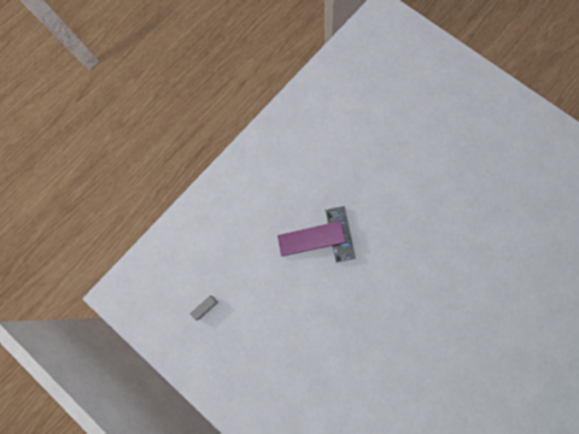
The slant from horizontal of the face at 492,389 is 0°.
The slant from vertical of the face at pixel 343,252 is 89°.
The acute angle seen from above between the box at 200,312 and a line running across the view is 42°.
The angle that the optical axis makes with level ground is 76°.
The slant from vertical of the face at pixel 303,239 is 81°.
